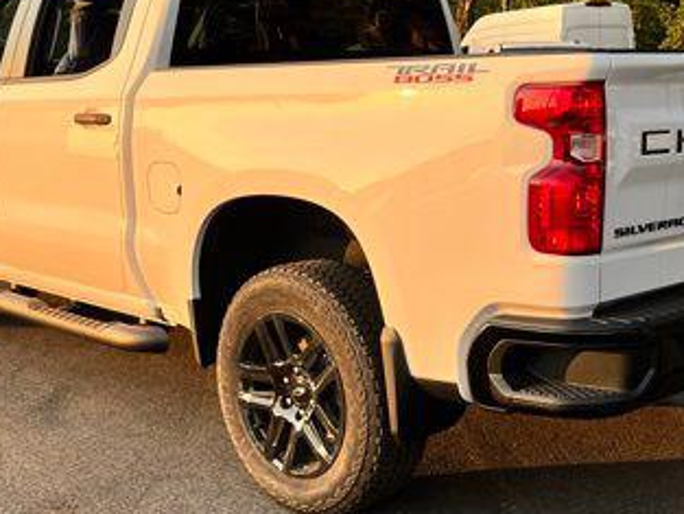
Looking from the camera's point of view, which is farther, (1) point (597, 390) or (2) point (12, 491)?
(2) point (12, 491)

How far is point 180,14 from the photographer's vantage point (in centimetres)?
403

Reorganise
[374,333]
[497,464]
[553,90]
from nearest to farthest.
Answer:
[553,90], [374,333], [497,464]

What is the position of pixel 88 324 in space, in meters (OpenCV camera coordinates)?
(-1.04, 0.28, 4.22)

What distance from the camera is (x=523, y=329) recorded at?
2758 mm

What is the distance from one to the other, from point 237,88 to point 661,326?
1.61 meters

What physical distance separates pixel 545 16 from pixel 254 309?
38.7 feet

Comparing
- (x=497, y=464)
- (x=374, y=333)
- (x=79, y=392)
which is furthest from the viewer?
(x=79, y=392)

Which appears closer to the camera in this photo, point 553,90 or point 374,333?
point 553,90

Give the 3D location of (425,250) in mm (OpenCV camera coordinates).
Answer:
(242, -20, 2963)

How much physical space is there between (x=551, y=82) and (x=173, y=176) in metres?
1.62

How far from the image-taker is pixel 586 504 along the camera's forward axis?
355 centimetres

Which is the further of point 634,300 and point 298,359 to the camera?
point 298,359

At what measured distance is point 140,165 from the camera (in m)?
3.89

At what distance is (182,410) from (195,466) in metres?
0.64

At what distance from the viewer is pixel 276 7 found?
4.45m

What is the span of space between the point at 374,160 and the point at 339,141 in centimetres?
16

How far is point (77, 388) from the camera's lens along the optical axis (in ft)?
15.8

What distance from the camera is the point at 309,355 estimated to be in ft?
11.4

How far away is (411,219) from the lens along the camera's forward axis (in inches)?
117

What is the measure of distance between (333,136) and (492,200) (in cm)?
63

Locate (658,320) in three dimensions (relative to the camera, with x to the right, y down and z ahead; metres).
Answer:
(0.87, 0.17, 2.79)

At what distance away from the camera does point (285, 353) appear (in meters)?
3.55
